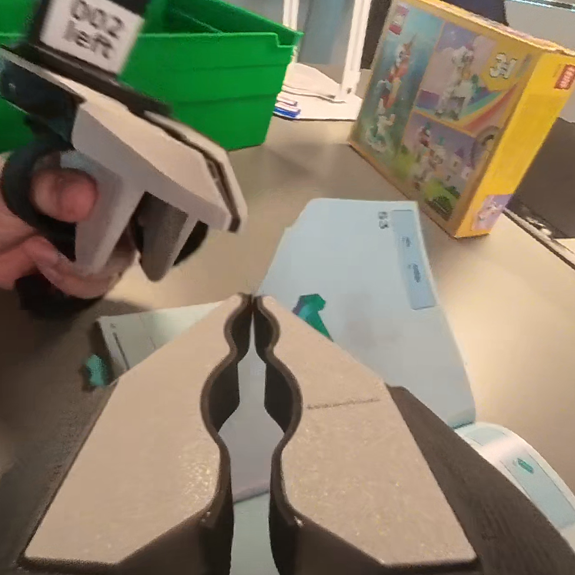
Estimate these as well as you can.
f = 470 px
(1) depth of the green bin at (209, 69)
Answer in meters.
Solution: 0.403 m
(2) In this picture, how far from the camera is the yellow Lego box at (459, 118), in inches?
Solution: 16.3 in
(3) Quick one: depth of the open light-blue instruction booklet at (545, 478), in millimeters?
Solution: 212 mm
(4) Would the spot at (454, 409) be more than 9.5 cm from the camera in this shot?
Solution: Yes
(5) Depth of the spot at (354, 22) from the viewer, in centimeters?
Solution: 59.4 cm
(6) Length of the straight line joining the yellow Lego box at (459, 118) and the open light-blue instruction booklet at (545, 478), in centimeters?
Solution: 29.9 cm
